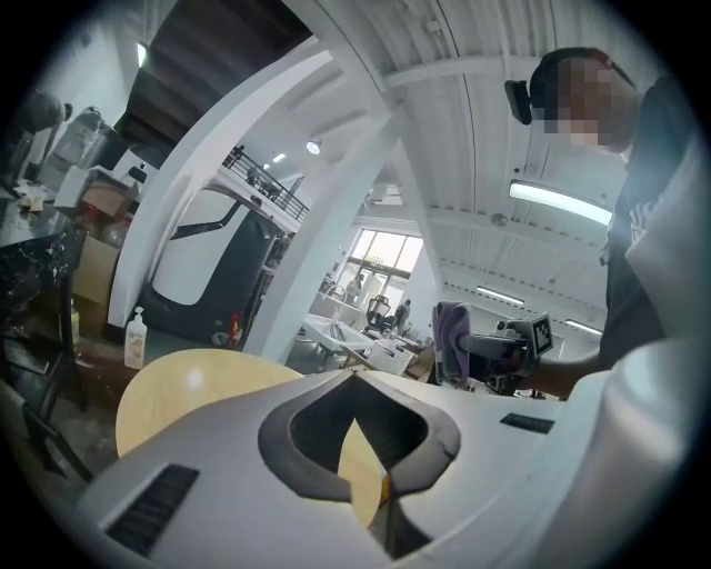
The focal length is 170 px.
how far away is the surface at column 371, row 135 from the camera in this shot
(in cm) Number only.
106.9
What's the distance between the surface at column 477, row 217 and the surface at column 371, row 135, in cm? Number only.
171.4
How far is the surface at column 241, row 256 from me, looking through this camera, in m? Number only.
0.981
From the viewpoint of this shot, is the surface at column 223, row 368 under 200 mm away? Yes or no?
No
